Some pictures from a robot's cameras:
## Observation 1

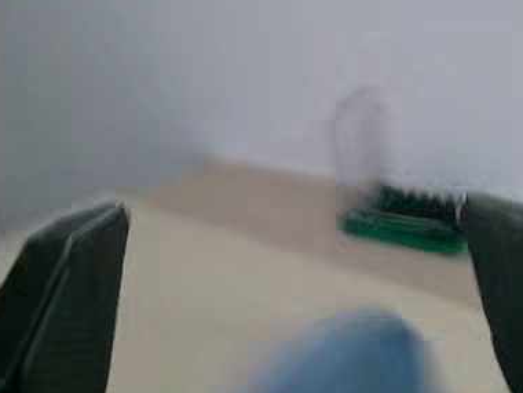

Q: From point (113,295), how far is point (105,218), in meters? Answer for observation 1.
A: 0.013
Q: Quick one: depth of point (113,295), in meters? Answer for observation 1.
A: 0.089
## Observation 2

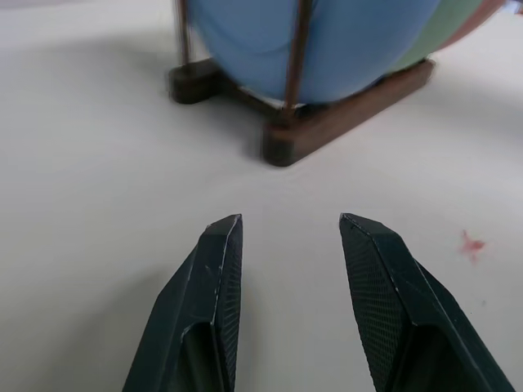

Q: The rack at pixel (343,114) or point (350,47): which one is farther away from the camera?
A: rack at pixel (343,114)
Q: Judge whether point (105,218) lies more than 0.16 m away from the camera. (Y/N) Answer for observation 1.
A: N
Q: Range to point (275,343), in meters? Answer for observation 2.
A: 0.098
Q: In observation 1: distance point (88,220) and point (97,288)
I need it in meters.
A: 0.011
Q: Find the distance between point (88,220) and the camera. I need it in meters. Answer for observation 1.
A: 0.084
